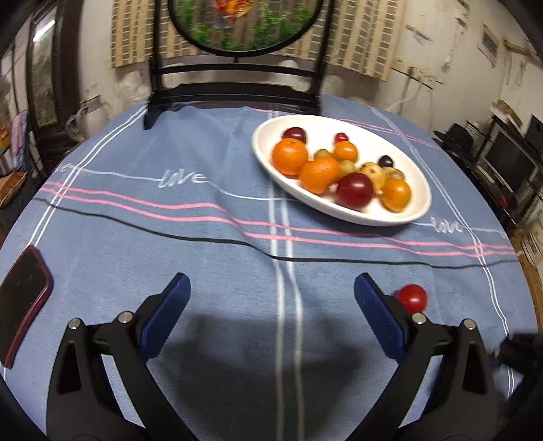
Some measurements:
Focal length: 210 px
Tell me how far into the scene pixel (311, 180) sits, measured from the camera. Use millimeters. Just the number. 206
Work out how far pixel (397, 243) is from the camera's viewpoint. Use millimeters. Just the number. 199
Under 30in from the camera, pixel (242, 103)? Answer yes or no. Yes.
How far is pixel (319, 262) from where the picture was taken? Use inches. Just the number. 6.9
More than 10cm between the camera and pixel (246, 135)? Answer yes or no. Yes.
